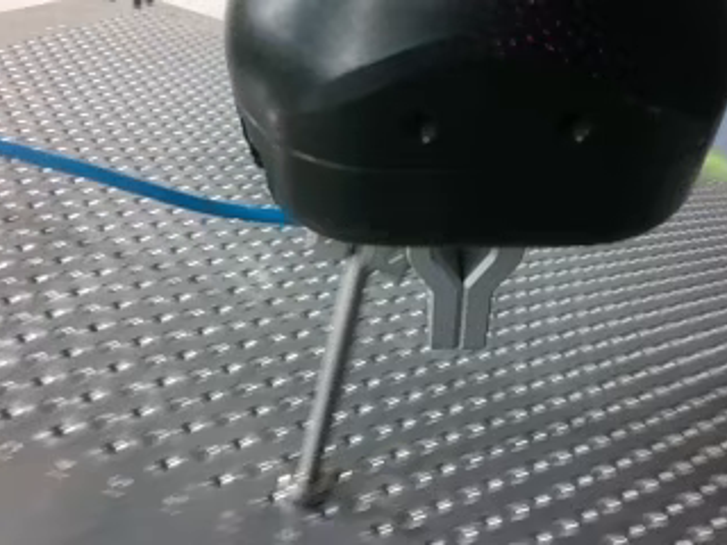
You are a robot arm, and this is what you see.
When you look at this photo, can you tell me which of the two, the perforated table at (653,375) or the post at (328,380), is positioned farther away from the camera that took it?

The perforated table is farther.

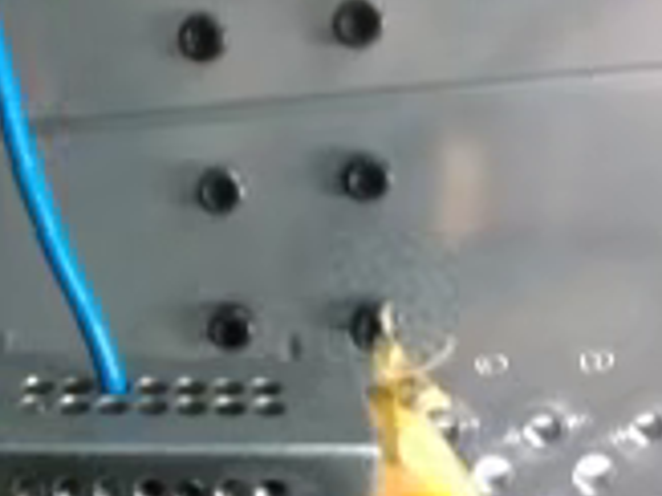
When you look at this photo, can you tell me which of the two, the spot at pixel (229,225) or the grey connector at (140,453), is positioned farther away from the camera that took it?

The spot at pixel (229,225) is farther.

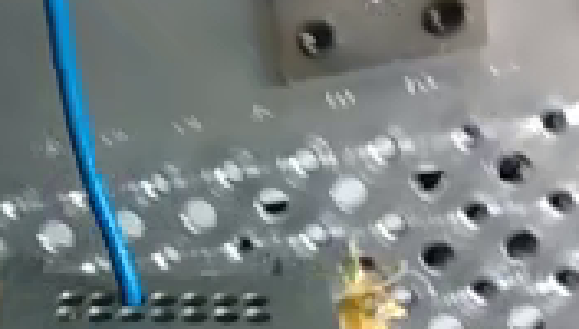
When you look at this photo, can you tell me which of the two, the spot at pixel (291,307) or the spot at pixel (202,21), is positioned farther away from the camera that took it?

The spot at pixel (202,21) is farther.

